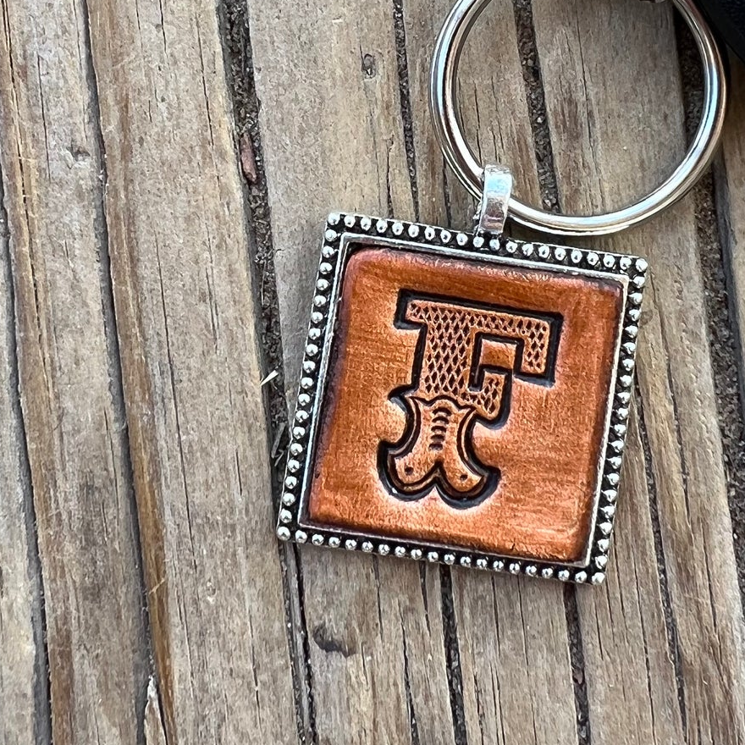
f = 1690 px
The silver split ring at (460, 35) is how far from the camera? approx. 160 millimeters
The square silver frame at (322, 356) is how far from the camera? approx. 156 millimeters
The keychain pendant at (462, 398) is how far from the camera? approx. 156 millimeters
